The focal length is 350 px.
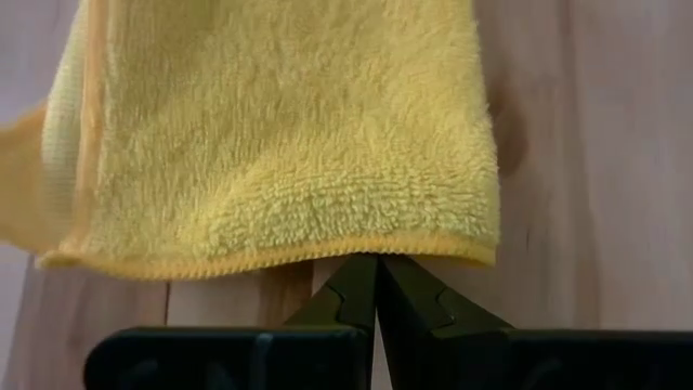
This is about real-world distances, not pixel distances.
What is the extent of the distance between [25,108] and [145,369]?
125mm

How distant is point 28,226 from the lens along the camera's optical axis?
9.9 cm

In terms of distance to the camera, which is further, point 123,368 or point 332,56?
point 332,56

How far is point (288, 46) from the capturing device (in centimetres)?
10.9

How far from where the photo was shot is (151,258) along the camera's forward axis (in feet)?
0.320

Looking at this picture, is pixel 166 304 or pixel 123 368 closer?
pixel 123 368

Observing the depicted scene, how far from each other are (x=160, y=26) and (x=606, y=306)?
0.556ft

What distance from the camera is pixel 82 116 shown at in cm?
10.0

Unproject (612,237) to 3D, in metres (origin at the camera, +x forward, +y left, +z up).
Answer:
(0.122, -0.092, -0.014)

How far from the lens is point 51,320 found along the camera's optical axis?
104mm

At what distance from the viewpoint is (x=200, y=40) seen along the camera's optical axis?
10.8 cm

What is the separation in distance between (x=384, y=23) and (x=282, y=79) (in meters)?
0.038

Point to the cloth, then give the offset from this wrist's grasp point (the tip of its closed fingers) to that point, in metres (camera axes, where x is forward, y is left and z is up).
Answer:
(292,141), offset (-0.005, 0.027, 0.036)

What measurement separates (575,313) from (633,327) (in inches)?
0.83

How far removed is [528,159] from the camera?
124mm

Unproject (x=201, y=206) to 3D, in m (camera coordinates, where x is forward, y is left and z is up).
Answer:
(0.100, 0.042, -0.002)

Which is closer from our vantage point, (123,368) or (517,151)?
(123,368)

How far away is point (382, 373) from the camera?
108 mm
